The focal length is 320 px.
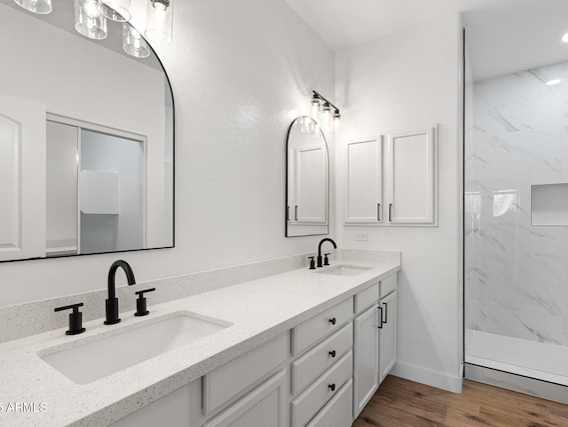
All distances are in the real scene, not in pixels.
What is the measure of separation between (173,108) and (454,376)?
252 cm

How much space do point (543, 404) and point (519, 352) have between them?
0.73m

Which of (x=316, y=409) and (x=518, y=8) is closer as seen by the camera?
(x=316, y=409)

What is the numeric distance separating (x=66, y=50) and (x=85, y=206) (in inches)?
21.1

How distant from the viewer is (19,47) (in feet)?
3.35

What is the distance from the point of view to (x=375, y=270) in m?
2.22

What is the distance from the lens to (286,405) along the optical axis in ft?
3.92

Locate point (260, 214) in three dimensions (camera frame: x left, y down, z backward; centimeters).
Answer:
(15, 1, -199)

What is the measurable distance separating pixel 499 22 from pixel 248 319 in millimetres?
2818

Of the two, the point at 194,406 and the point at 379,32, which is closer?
the point at 194,406

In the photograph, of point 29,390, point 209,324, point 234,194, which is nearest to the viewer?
point 29,390

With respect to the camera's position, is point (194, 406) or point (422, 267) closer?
point (194, 406)

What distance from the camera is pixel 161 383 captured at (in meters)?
0.74

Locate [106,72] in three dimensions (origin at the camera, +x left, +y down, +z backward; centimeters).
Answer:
(67, -53, -123)

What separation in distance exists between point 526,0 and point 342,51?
1334 mm

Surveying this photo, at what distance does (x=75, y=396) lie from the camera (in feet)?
2.21

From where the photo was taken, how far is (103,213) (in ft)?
3.97

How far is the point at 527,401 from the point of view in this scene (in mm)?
2113

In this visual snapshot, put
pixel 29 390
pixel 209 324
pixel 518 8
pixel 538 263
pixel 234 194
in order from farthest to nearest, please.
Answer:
pixel 538 263, pixel 518 8, pixel 234 194, pixel 209 324, pixel 29 390

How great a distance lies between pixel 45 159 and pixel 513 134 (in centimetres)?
375

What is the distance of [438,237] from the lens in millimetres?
2349

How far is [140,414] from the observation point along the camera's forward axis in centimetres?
72

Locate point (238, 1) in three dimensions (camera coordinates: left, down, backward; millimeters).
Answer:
(260, -1207, -1824)
